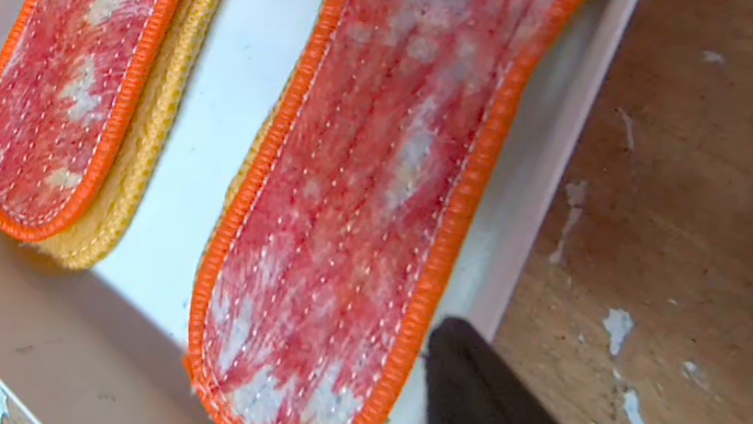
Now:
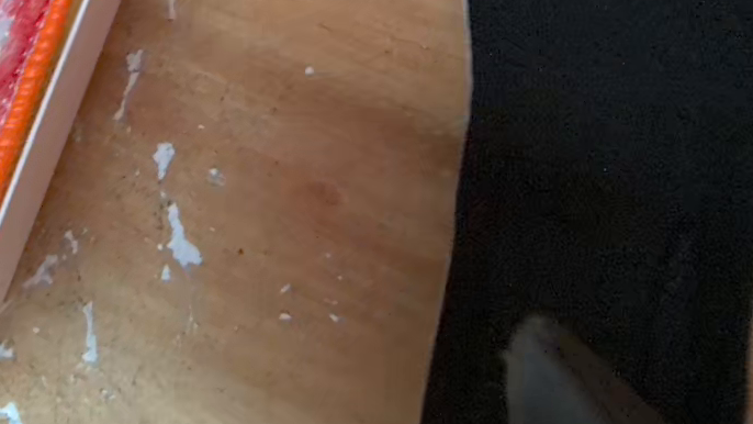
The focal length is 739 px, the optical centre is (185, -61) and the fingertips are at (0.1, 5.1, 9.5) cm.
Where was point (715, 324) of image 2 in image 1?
out of view
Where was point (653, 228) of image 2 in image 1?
out of view
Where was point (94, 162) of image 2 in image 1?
[523, 309]
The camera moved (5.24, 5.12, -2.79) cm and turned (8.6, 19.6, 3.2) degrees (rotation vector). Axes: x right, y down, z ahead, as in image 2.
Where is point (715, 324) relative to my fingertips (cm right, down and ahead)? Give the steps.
Match in image 1: out of view, so can't triangulate
Depth by eye ≈ 17.6 cm
Right of the camera ≈ 12.7 cm
Down from the camera ≈ 8.6 cm
From the fingertips = (right, down, depth) - fingertips = (12.7, 8.6, 17.6) - (0.1, 5.1, 9.5) = (12.6, 3.5, 8.1) cm
Between the fingers? no
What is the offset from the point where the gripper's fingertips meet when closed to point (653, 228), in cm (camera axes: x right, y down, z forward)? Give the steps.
Match in image 1: out of view, so can't triangulate
Depth by eye ≈ 18.7 cm
Right of the camera ≈ 11.9 cm
Down from the camera ≈ 6.8 cm
From the fingertips = (right, down, depth) - fingertips = (11.9, 6.8, 18.7) - (0.1, 5.1, 9.5) = (11.8, 1.7, 9.2) cm
Between the fingers? no
